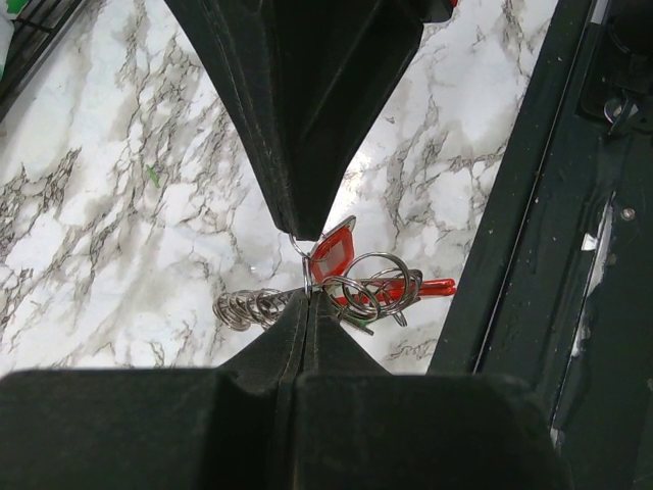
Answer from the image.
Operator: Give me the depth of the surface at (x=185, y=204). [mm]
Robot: 365 millimetres.
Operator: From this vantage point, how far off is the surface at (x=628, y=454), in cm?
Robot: 29.4 centimetres.
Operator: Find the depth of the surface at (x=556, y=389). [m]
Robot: 0.309 metres.
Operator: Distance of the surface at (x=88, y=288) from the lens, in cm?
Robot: 34.8 centimetres.
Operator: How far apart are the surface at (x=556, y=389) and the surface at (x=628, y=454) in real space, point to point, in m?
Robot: 0.064 metres.
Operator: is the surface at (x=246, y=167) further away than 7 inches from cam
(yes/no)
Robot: Yes.
